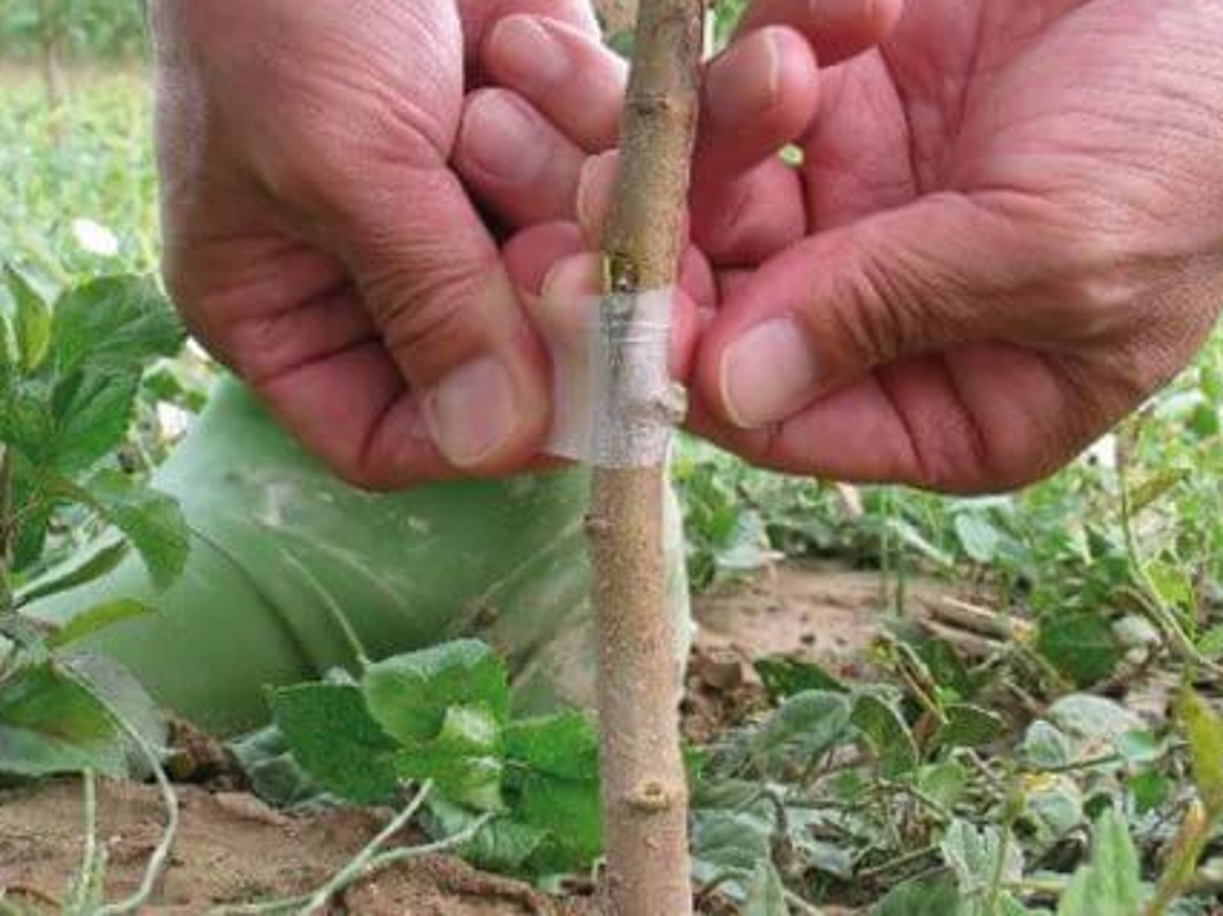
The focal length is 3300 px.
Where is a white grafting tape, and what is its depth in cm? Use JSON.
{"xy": [610, 377], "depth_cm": 54.4}
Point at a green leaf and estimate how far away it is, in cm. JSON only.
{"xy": [64, 722], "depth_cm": 63.4}
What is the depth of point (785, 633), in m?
0.88
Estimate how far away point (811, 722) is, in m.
0.68
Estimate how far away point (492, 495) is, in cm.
79.9
